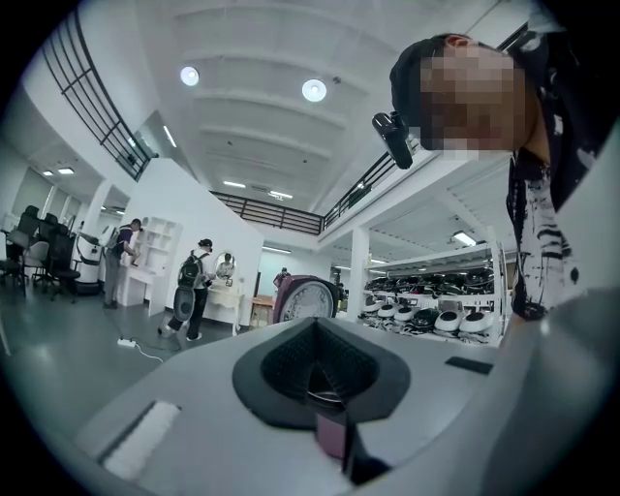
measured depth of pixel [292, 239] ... 15.9 ft.
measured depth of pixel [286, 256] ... 18.1 ft.
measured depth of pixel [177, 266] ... 7.9 ft.
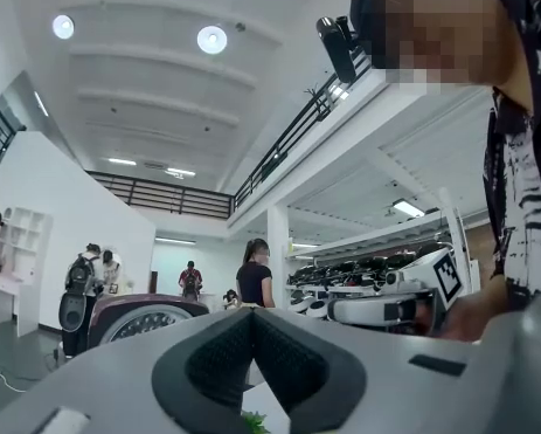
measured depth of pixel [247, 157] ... 19.8 ft.
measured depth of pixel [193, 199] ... 15.3 ft.
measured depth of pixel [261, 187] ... 9.8 ft.
